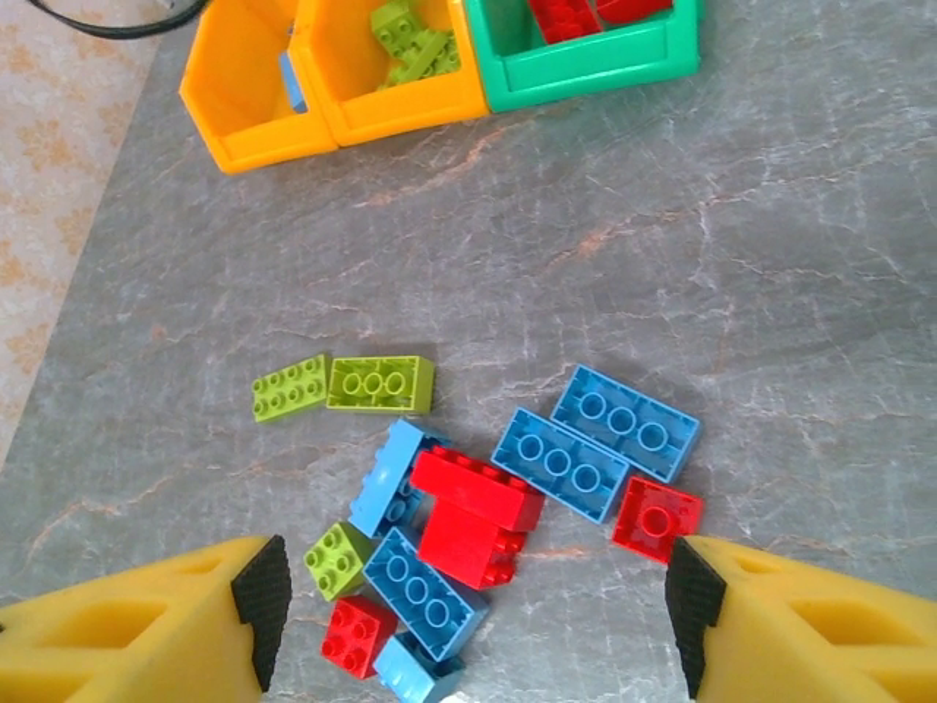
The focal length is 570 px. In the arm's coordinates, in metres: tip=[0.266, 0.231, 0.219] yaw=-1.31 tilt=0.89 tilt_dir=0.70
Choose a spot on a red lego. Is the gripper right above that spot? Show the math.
Red lego: at (659, 513)
Going straight down, the gripper lands at: (682, 547)
Error right in the image ≈ -0.005 m
Error up in the image ≈ 0.015 m
Image right, in the arm's axes = (cos(yaw), sin(yaw)) = (cos(-1.31), sin(-1.31)) = (0.258, -0.966)
Image up, in the arm's axes = (-sin(yaw), cos(yaw)) = (0.966, 0.258)
Move = error right × image right + error up × image up = -0.005 × (0.258, -0.966) + 0.015 × (0.966, 0.258) = (0.013, 0.009) m
Goal = tip + move = (0.266, 0.231) + (0.013, 0.009) = (0.279, 0.240) m
Length of the move = √(0.013² + 0.009²) = 0.016 m
Lined up (within 0.02 m)? 0.016 < 0.02, so yes
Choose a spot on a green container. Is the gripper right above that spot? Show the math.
Green container: at (529, 72)
Going straight down, the gripper lands at: (682, 547)
Error right in the image ≈ -0.048 m
Error up in the image ≈ 0.258 m
Image right, in the arm's axes = (cos(yaw), sin(yaw)) = (cos(-1.31), sin(-1.31)) = (0.258, -0.966)
Image up, in the arm's axes = (-sin(yaw), cos(yaw)) = (0.966, 0.258)
Move = error right × image right + error up × image up = -0.048 × (0.258, -0.966) + 0.258 × (0.966, 0.258) = (0.237, 0.113) m
Goal = tip + move = (0.266, 0.231) + (0.237, 0.113) = (0.503, 0.344) m
Length of the move = √(0.237² + 0.113²) = 0.263 m
Lined up (within 0.02 m)? 0.263 ≥ 0.02, so no
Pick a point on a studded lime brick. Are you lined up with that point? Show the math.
Studded lime brick: at (297, 387)
Going straight down, the gripper lands at: (682, 547)
Error right in the image ≈ -0.236 m
Error up in the image ≈ 0.101 m
Image right, in the arm's axes = (cos(yaw), sin(yaw)) = (cos(-1.31), sin(-1.31)) = (0.258, -0.966)
Image up, in the arm's axes = (-sin(yaw), cos(yaw)) = (0.966, 0.258)
Move = error right × image right + error up × image up = -0.236 × (0.258, -0.966) + 0.101 × (0.966, 0.258) = (0.037, 0.254) m
Goal = tip + move = (0.266, 0.231) + (0.037, 0.254) = (0.303, 0.485) m
Length of the move = √(0.037² + 0.254²) = 0.257 m
Lined up (within 0.02 m)? 0.257 ≥ 0.02, so no
